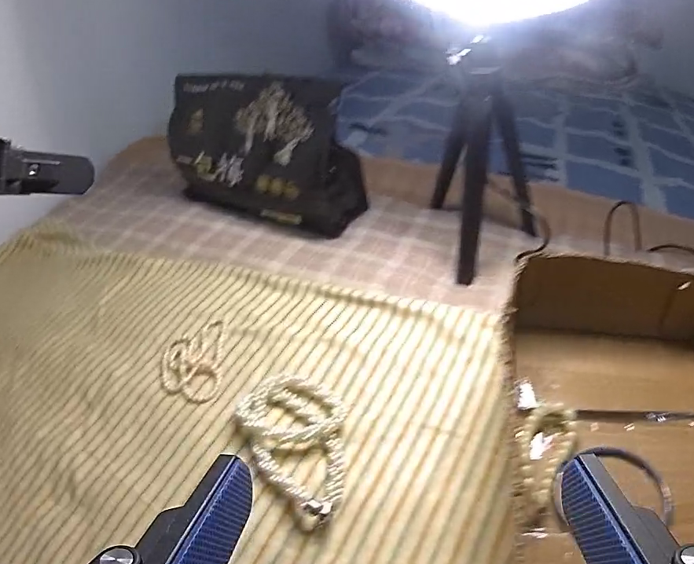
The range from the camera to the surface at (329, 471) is 10 inches.
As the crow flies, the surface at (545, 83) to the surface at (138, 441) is 42 inches.
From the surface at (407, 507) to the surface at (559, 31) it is 41 inches.
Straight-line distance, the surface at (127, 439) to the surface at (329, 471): 6 inches.
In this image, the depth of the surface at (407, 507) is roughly 9 inches.
